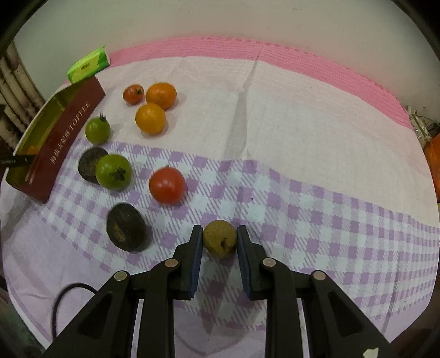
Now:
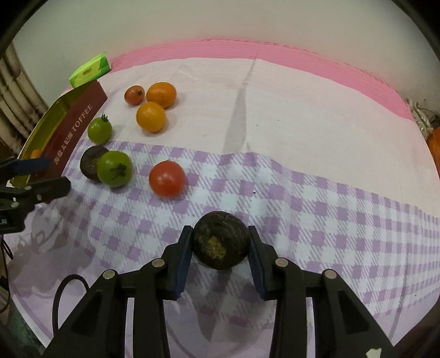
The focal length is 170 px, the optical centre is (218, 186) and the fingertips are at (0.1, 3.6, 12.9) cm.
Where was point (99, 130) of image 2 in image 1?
[97, 130]
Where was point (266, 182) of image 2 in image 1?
[264, 190]
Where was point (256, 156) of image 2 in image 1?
[256, 164]
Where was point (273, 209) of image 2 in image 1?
[270, 217]
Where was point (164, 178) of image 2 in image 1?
[164, 184]
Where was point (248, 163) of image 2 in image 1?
[248, 170]
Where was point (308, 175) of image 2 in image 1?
[305, 184]
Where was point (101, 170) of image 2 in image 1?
[100, 173]
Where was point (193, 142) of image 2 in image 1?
[192, 146]
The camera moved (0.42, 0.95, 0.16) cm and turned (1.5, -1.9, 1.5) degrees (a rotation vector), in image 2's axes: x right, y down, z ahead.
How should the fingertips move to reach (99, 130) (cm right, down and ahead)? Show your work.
In image 1: (97, 130)
Lens distortion: too large to triangulate
Depth: about 16.5 cm
Right of the camera: about -14.8 cm
Down from the camera: about -7.0 cm
Offset = (right, down, depth) - fingertips = (-14.8, -7.0, 16.5) - (0.1, 3.6, 12.9) = (-14.9, -10.6, 3.6) cm
Between the fingers? no
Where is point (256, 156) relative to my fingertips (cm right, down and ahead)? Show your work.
In image 1: (256, 164)
Lens distortion: small
Corrected for the turn = (256, 164) rotated by (-1.5, 1.9, -1.5) degrees = (261, 167)
Disparity in y = 167 - 156 = 11 px
Pixels from centre = 167 - 186 = -19 px
Depth = (focal length * move down - pixels from centre * move ahead) / disparity = (170 * 0.95 - (-19) * 0.16) / 11 = (161.5 - (-3.04)) / 11 = 164.54 / 11 = 15.0 cm
Right of the camera = (x - centre x) * depth / focal length = (256 - 218) * 15.0 / 170 = 3.4 cm
Down from the camera = (y - centre y) * depth / focal length = (156 - 186) * 15.0 / 170 = -2.6 cm
Offset = (right, down, depth) - fingertips = (3.4, -2.6, 15.0) - (0.1, 3.6, 12.9) = (3.3, -6.2, 2.1) cm
Between the fingers? no
